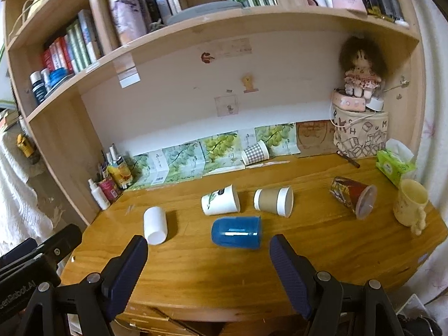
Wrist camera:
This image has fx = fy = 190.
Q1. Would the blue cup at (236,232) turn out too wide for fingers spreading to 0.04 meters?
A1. yes

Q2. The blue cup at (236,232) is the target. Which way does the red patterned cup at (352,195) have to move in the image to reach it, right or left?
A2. left

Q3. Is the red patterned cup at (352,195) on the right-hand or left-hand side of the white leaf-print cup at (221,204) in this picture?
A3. right

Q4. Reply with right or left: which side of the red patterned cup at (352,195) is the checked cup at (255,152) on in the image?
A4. left

